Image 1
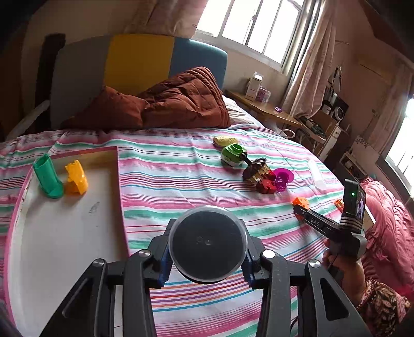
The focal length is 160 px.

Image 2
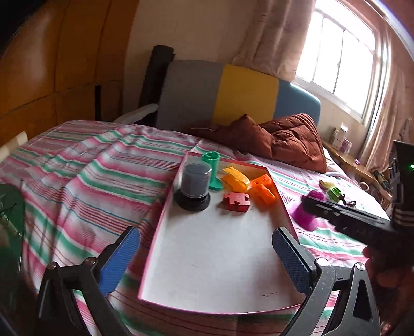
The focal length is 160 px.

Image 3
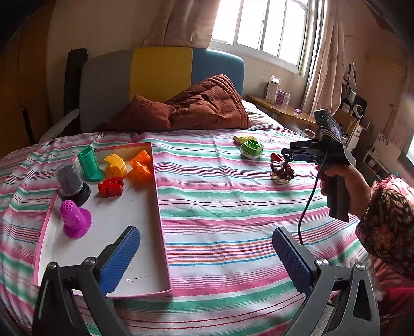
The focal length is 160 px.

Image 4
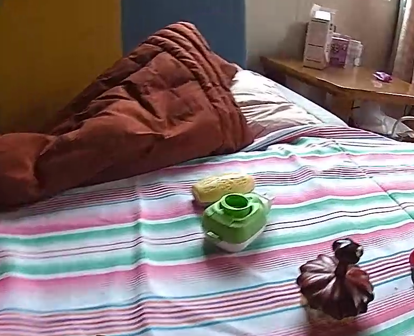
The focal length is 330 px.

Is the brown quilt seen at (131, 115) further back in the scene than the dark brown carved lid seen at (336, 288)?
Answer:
yes
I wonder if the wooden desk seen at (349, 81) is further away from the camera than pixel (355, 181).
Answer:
yes
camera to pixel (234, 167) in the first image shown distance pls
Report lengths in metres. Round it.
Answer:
0.37
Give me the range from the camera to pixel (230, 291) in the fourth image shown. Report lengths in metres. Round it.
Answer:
0.26
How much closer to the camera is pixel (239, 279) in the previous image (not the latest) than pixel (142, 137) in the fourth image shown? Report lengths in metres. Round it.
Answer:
0.25
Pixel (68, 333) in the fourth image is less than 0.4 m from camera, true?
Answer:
yes
